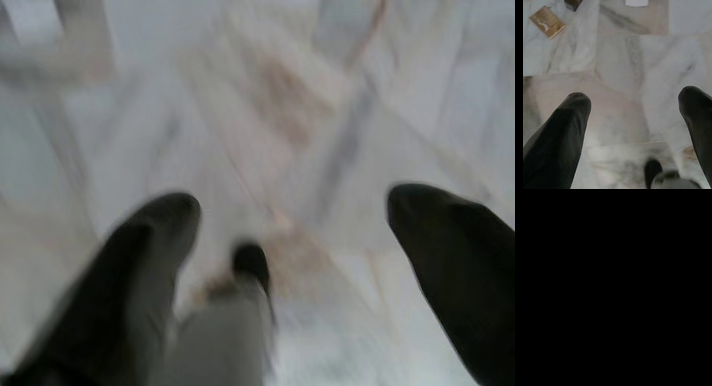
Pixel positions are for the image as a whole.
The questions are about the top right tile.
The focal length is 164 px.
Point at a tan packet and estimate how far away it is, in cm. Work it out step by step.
Location: (547, 21)
Opposite edges: (540, 29), (554, 14)
Size in pixels = √((554 − 540)² + (29 − 14)²) = 21 px
Real size ≈ 8.7 cm
Depth = focal length × real size / size in pixels = 164 × 8.7 / 21 = 67.9 cm
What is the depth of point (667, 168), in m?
0.632
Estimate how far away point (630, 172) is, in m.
0.629
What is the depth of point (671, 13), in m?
0.766
